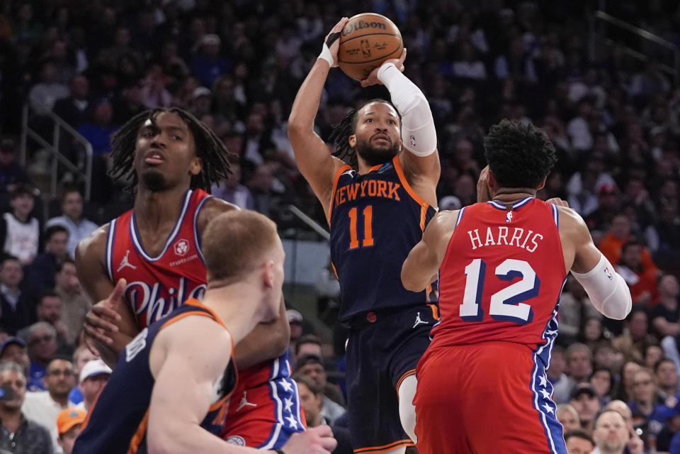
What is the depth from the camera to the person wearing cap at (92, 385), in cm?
1464.1
